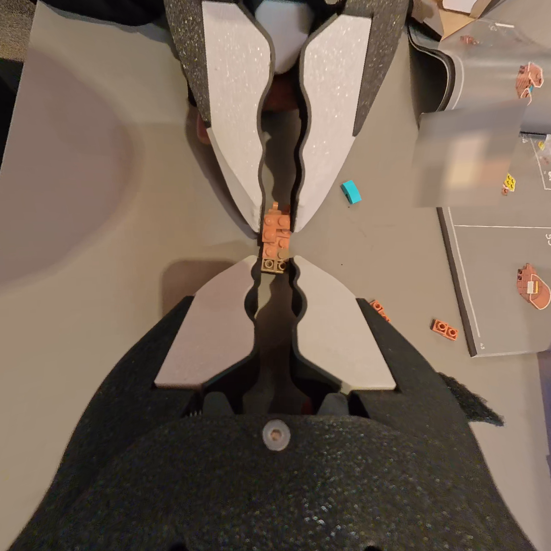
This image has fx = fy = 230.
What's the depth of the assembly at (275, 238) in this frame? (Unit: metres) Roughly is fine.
0.14
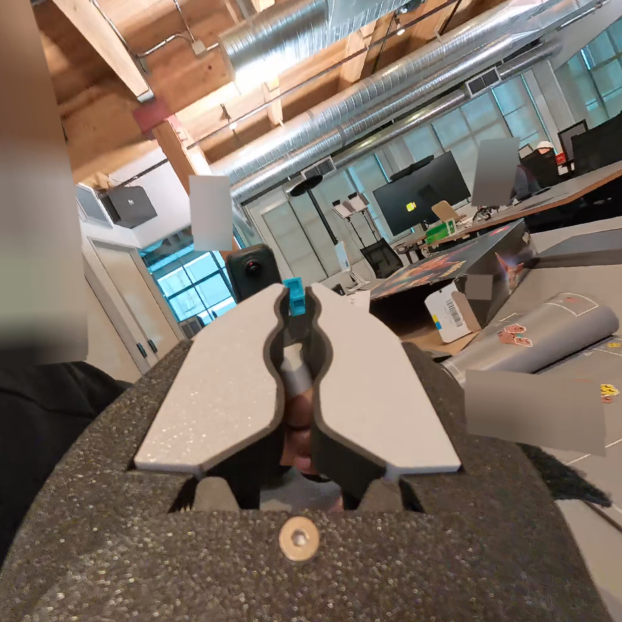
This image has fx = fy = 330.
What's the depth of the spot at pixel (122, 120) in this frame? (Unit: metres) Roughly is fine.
3.00
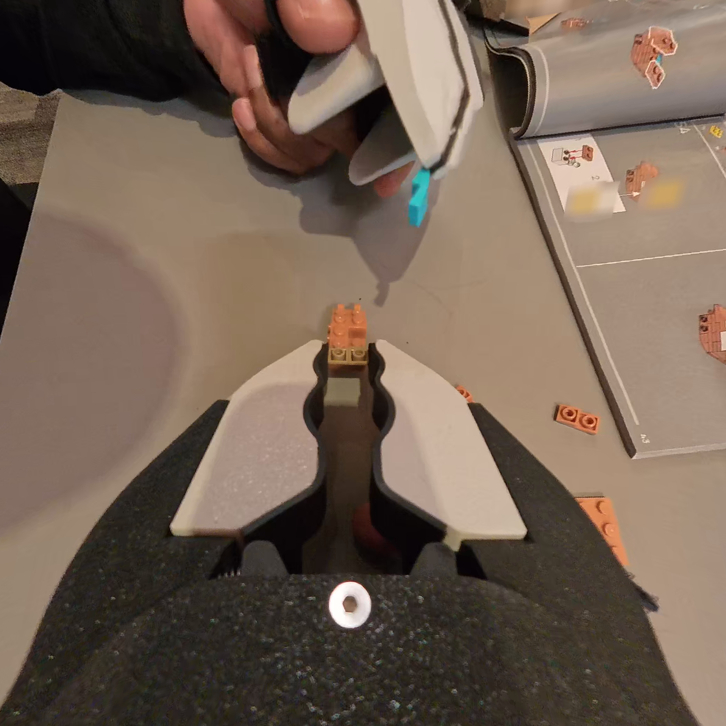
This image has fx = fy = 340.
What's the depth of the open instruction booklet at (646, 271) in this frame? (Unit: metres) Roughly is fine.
0.18
